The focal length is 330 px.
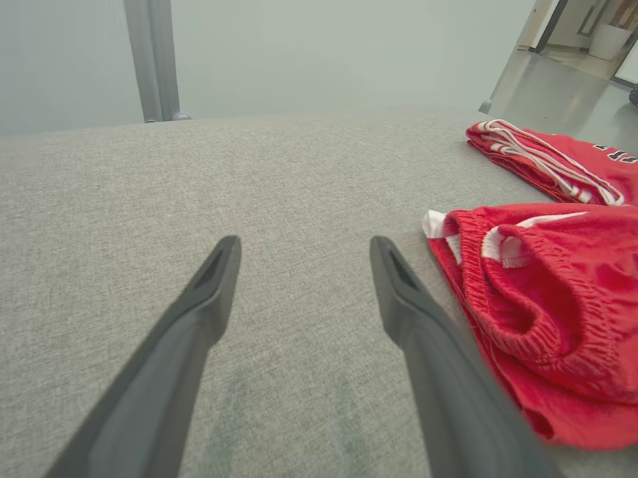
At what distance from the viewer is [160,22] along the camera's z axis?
0.499 metres

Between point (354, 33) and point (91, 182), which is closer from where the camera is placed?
point (91, 182)

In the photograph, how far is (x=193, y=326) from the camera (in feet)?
0.245

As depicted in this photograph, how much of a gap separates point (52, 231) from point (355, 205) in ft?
0.643

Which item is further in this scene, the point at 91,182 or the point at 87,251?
the point at 91,182

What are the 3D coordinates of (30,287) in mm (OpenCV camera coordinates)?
(-141, 24, 147)

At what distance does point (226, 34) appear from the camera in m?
0.557

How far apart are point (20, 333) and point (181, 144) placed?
18.3 centimetres

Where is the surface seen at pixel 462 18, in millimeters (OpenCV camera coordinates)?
(340, -523, 771)

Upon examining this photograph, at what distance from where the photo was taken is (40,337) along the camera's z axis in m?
0.133

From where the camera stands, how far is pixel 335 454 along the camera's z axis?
13.1 cm

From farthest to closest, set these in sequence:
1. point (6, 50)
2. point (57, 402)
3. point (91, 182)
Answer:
point (6, 50), point (91, 182), point (57, 402)

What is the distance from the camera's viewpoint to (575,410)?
0.143 metres

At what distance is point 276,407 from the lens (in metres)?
0.137

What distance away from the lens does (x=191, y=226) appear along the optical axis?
19.8 cm

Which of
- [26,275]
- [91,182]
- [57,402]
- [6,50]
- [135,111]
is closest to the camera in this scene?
[57,402]

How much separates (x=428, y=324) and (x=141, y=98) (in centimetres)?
65.9

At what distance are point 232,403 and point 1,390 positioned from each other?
9.1cm

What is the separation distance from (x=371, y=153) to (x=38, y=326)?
28.3cm

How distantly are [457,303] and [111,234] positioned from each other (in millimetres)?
204

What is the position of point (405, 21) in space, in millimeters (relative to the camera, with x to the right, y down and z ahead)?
(187, -472, 700)

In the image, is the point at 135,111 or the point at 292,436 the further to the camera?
the point at 135,111

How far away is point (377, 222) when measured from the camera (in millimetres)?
237
